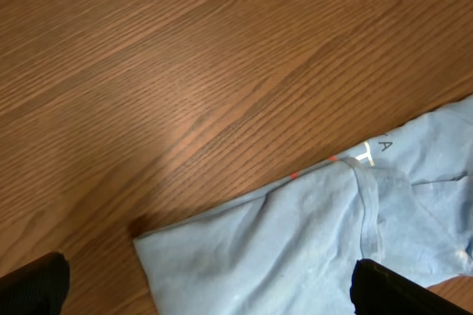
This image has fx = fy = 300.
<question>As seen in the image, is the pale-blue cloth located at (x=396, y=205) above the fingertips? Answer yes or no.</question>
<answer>yes</answer>
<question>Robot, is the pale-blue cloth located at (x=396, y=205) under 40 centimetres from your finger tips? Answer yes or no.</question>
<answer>yes</answer>
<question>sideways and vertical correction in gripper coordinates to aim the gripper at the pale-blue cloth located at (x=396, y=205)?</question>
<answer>19.7 centimetres to the right, 10.5 centimetres down</answer>
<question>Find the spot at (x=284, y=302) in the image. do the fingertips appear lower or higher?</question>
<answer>higher</answer>
